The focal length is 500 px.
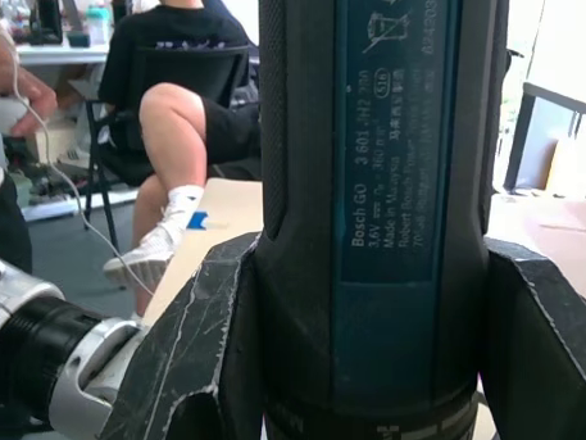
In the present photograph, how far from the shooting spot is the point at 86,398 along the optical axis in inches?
10.13

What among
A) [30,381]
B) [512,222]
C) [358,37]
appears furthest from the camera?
[512,222]

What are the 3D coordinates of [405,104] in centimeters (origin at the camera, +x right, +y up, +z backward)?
(1.4, 1.5, -6.2)

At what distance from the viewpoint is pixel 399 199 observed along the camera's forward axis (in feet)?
0.216

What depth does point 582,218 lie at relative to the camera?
62.1 cm

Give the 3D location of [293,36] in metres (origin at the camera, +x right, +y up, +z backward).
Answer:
(0.000, 0.023, -0.063)

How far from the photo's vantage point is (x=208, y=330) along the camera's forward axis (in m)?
0.065

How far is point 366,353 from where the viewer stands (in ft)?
0.243

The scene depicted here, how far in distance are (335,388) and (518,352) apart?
0.089 ft

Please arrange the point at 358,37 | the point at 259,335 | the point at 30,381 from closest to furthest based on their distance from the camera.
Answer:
the point at 358,37 < the point at 259,335 < the point at 30,381

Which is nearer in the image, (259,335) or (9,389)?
(259,335)

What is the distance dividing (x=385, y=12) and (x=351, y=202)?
2.4 cm

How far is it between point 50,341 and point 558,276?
0.263m

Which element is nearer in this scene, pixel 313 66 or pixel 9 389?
pixel 313 66

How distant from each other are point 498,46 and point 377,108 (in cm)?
1.8

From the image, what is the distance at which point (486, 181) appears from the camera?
0.226ft

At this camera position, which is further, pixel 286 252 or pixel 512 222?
pixel 512 222

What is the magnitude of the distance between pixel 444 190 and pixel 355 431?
0.039m

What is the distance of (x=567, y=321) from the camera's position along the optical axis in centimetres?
6.1

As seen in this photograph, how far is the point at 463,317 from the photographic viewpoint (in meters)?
0.075

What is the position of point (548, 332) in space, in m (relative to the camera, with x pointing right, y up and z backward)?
(0.032, -0.014, -0.061)

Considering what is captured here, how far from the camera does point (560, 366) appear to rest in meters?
0.059
